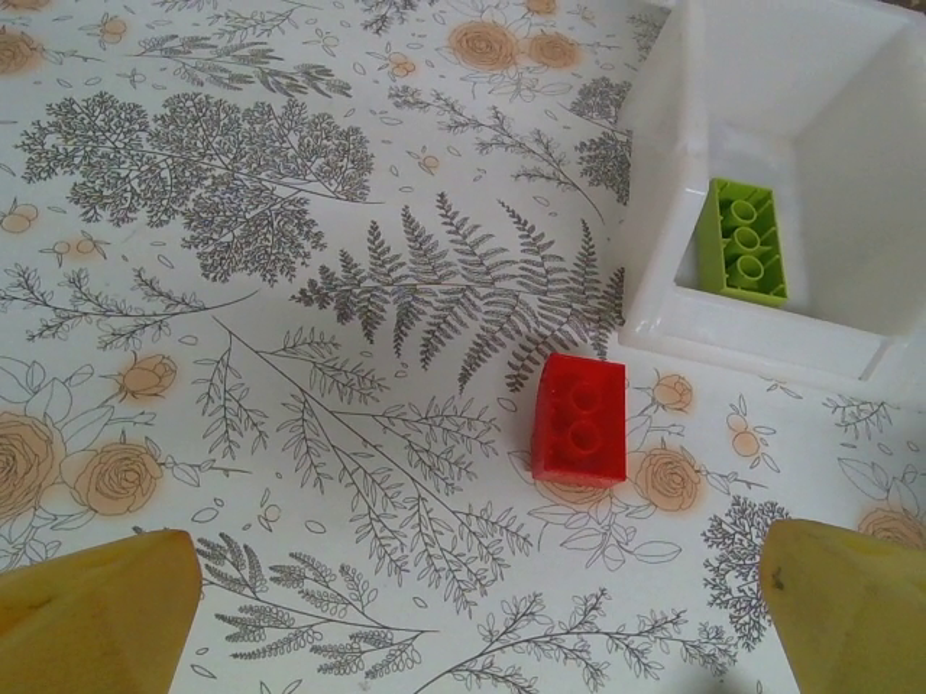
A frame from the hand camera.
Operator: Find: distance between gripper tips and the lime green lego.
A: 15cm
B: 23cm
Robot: B: 23cm
